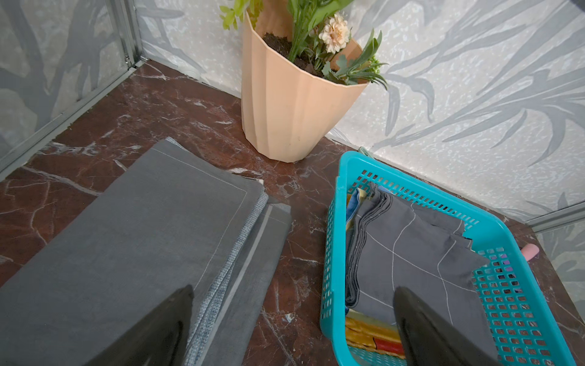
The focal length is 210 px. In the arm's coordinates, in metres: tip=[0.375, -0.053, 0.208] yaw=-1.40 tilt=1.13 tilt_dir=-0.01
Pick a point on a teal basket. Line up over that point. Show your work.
Teal basket: at (529, 339)
Spot straight below the gripper: (234, 323)
Error right in the picture ~ 0.416 m
Error up in the picture ~ -0.017 m
Picture right, in the arm's axes = (cos(yaw), sin(yaw)) = (cos(-1.40), sin(-1.40)) = (0.170, -0.985)
Picture up, in the arm's axes = (-sin(yaw), cos(yaw)) = (0.985, 0.170)
Move = error right * picture right + error up * picture up = 0.416 * (0.170, -0.985) + (-0.017) * (0.985, 0.170) = (0.054, -0.413) m
Goal = tip + move = (0.375, -0.053) + (0.054, -0.413) = (0.429, -0.466) m
Length of the move = sqrt(0.054**2 + (-0.413)**2) = 0.417 m
Lined up already (within 0.02 m)? 0.417 >= 0.02, so no
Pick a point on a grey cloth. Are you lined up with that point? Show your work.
Grey cloth: at (151, 239)
Spot straight below the gripper: (234, 323)
Error right in the picture ~ -0.111 m
Error up in the picture ~ 0.078 m
Picture right, in the arm's axes = (cos(yaw), sin(yaw)) = (cos(-1.40), sin(-1.40)) = (0.170, -0.985)
Picture up, in the arm's axes = (-sin(yaw), cos(yaw)) = (0.985, 0.170)
Move = error right * picture right + error up * picture up = -0.111 * (0.170, -0.985) + 0.078 * (0.985, 0.170) = (0.058, 0.123) m
Goal = tip + move = (0.375, -0.053) + (0.058, 0.123) = (0.433, 0.070) m
Length of the move = sqrt(0.058**2 + 0.123**2) = 0.136 m
Lined up (within 0.02 m)? 0.136 >= 0.02, so no
